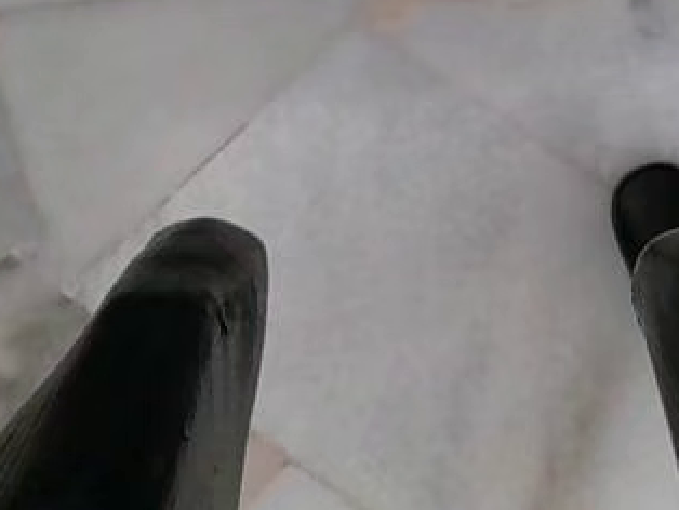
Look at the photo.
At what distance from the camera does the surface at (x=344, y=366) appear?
About 27.1 in

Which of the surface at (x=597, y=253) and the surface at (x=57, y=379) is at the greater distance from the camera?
The surface at (x=597, y=253)

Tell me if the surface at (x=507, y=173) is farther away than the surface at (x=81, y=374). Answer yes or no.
Yes

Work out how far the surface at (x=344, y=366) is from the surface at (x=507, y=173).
About 7.6 in

